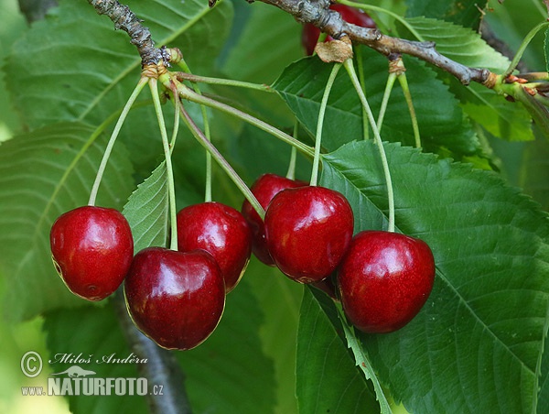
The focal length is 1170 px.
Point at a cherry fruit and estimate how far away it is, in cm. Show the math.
Position in the image: (384, 280)
Edge pixels: (360, 330), (406, 235)
Apparent size = sqrt((406 - 360)^2 + (330 - 235)^2) = 106 px
Actual size ≈ 2.6 cm
Distance = focal length * actual size / apparent size = 1170 * 2.6 / 106 = 28.7 cm
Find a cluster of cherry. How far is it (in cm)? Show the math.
Position in the image: (226, 254)
Edge pixels: (53, 259), (432, 259)
Apparent size = 432 - 53 = 379 px
Actual size ≈ 9.4 cm
Distance = focal length * actual size / apparent size = 1170 * 9.4 / 379 = 29.0 cm
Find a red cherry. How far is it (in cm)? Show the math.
Position in the image: (175, 296)
Edge pixels: (138, 253), (208, 336)
Apparent size = sqrt((208 - 138)^2 + (336 - 253)^2) = 109 px
Actual size ≈ 2.6 cm
Distance = focal length * actual size / apparent size = 1170 * 2.6 / 109 = 27.9 cm
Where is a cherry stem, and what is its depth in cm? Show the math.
Position in the image: (376, 139)
Edge pixels: (350, 59), (392, 231)
Apparent size = sqrt((392 - 350)^2 + (231 - 59)^2) = 177 px
Actual size ≈ 4.9 cm
Distance = focal length * actual size / apparent size = 1170 * 4.9 / 177 = 32.4 cm
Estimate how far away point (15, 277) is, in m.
0.390
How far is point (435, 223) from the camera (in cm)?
31.2
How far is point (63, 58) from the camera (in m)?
0.394
